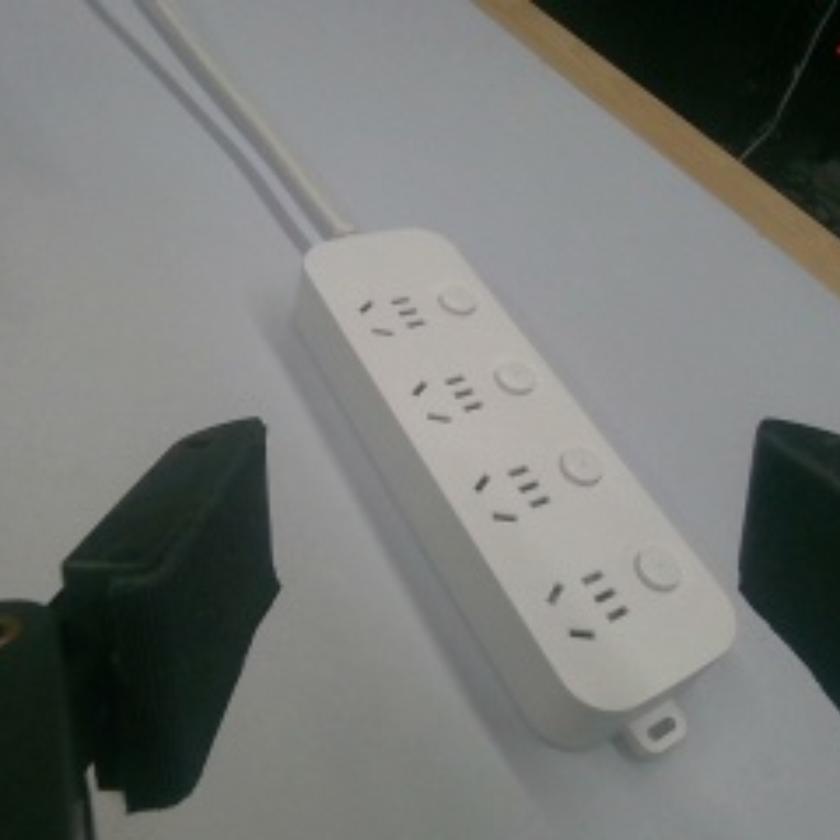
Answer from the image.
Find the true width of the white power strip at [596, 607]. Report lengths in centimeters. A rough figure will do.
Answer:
7
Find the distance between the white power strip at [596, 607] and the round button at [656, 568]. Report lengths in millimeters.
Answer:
26
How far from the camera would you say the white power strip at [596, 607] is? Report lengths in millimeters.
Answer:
224
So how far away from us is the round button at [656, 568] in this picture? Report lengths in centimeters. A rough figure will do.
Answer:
24
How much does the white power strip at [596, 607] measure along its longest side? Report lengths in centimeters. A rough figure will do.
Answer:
21
